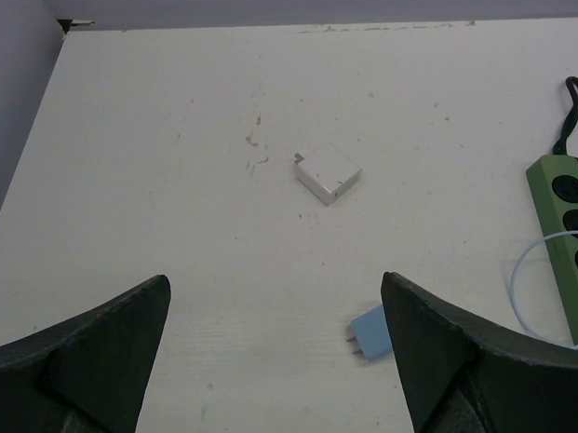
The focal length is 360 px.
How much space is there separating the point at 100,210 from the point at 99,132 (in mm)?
123

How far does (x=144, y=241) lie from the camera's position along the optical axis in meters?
0.413

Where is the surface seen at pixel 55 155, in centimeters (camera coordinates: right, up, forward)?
(-30.3, 8.0, 47.3)

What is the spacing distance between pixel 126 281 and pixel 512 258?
423 mm

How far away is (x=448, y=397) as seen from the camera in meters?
0.088

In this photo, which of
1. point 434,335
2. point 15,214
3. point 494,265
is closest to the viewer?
point 434,335

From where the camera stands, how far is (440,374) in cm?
9.2

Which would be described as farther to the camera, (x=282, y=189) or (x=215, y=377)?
(x=282, y=189)

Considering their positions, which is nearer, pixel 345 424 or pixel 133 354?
pixel 133 354

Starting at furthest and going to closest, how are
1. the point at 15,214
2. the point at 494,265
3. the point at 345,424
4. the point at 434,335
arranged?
the point at 15,214
the point at 494,265
the point at 345,424
the point at 434,335

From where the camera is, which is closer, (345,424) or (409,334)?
(409,334)

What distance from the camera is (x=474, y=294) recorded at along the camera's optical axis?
375mm

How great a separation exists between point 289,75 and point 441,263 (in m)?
0.335

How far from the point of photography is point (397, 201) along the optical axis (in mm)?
429

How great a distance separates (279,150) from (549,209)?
321 millimetres

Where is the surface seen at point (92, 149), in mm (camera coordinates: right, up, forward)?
(-256, 87, 475)

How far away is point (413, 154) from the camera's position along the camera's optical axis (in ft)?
1.512

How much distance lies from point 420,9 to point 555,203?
0.391 metres

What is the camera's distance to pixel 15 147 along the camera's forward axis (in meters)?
0.487

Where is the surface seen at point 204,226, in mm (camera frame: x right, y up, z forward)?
(-97, -12, 419)

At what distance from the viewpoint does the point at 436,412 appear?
0.094m

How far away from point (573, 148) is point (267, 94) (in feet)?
1.354

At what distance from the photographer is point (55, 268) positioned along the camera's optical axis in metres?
0.400
